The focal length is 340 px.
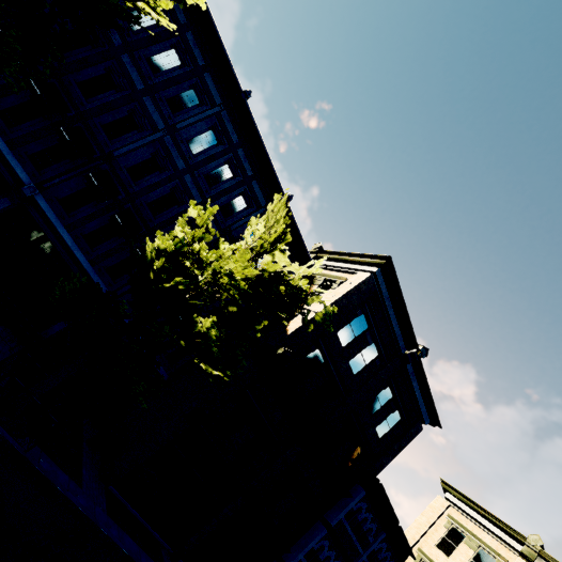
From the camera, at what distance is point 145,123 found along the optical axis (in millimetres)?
14778

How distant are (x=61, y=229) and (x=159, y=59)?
8.27 metres

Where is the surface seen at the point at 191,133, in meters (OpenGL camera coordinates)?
(-4.11, 6.69, -15.92)

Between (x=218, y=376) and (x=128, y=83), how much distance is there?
41.1ft

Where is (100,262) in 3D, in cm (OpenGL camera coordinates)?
(-777, 77, -1444)

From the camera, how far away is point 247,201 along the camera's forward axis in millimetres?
17592

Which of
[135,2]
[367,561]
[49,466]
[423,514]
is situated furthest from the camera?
[423,514]

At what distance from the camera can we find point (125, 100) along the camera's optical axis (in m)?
14.3

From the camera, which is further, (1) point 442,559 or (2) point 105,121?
(1) point 442,559

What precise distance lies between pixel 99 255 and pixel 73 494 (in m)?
9.06

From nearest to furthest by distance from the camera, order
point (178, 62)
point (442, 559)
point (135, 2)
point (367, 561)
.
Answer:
1. point (135, 2)
2. point (178, 62)
3. point (367, 561)
4. point (442, 559)

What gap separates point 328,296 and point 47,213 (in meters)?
12.2

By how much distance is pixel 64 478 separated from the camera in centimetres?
933

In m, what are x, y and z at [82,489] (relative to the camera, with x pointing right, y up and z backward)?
(-6.15, -6.48, -9.87)

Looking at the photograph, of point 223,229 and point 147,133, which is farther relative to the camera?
point 223,229

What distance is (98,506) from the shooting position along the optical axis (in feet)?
33.2

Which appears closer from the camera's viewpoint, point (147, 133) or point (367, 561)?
point (147, 133)

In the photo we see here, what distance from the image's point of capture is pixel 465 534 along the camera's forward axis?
2123 centimetres

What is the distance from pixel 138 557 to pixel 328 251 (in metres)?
16.4

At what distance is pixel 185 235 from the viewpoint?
9.84 meters

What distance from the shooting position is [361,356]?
17.5 meters

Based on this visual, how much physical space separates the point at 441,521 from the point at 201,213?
83.7 ft

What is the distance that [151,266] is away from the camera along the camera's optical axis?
29.5 feet
